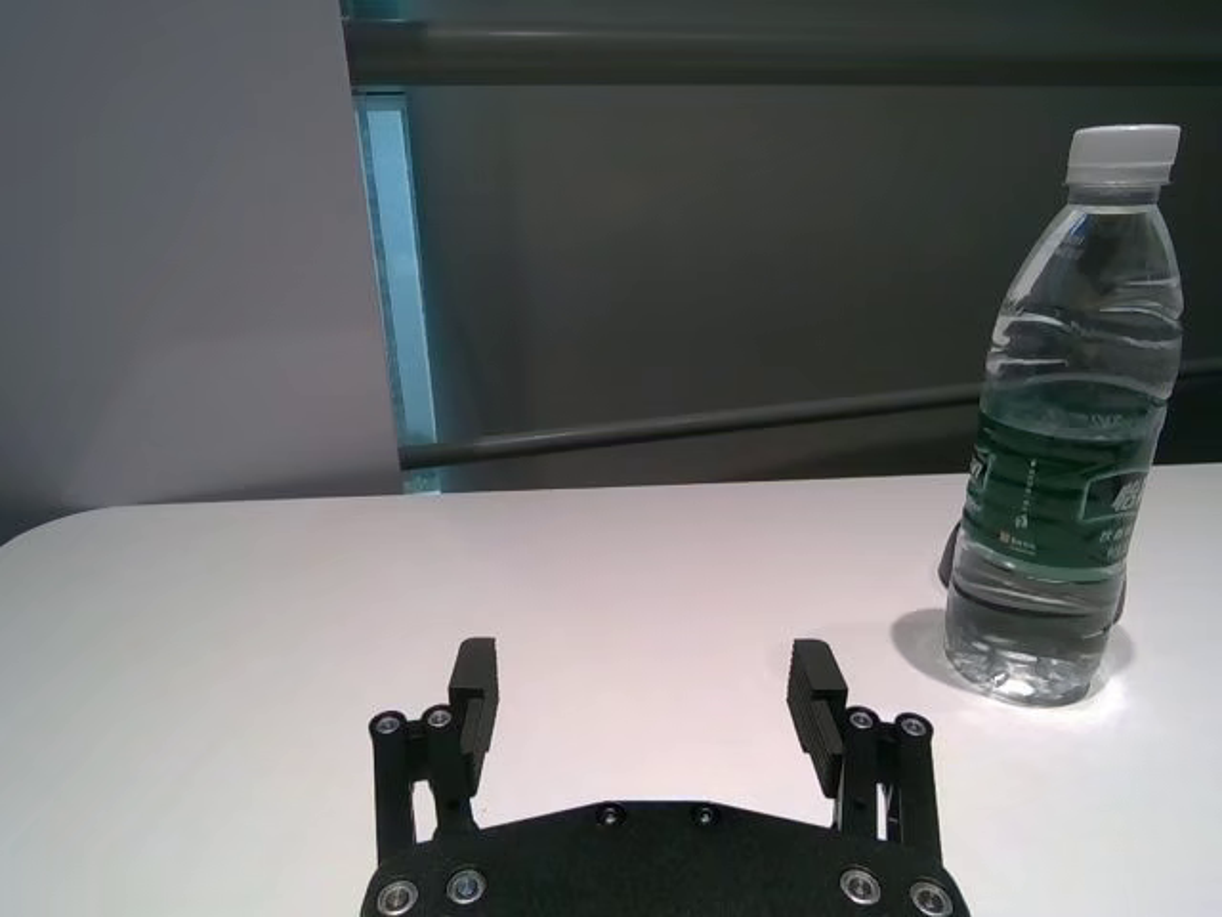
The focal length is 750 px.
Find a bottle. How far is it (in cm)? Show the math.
Pixel: (1083, 354)
Edges: (1003, 699), (1138, 126)
Size in pixels = √((1138 - 1003)² + (699 - 126)²) = 589 px
Actual size ≈ 22.1 cm
Distance from the camera = focal length × actual size / size in pixels = 750 × 22.1 / 589 = 28.1 cm
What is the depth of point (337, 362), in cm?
53.0
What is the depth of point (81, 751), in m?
0.297
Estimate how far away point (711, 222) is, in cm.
84.7
